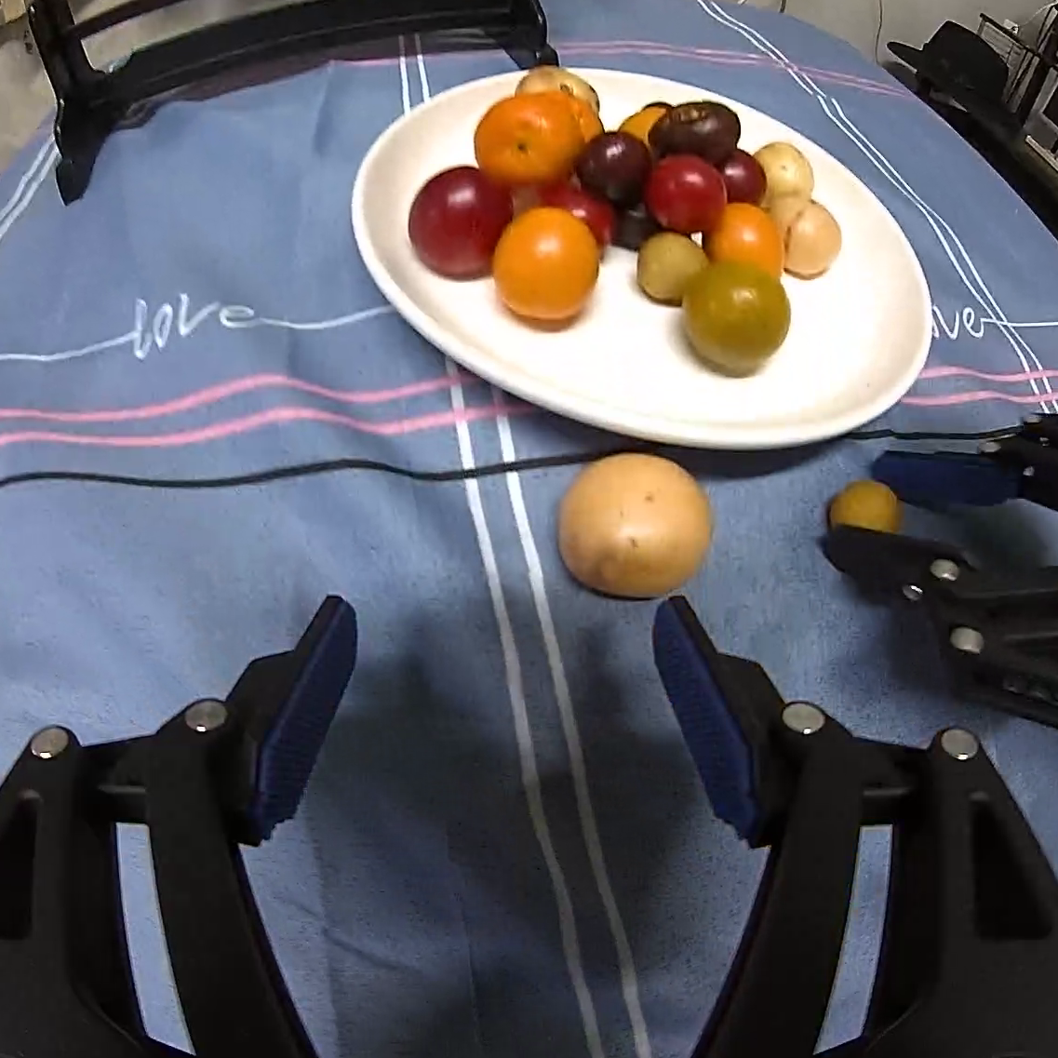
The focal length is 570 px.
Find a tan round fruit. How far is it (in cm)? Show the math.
Position in the image: (636, 525)
Endpoints: (556, 526), (712, 526)
Size in pixels = 712 − 556 = 156 px
Real size ≈ 4.4 cm
Depth = focal length × real size ÷ size in pixels = 570 × 4.4 ÷ 156 = 16.1 cm
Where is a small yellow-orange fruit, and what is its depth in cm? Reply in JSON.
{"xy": [863, 506], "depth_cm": 16.2}
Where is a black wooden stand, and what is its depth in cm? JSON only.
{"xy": [280, 34], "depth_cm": 30.3}
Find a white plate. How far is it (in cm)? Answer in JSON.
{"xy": [829, 388], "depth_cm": 19.1}
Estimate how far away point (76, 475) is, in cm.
17.1
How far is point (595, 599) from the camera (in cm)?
16.5
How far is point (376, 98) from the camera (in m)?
0.31
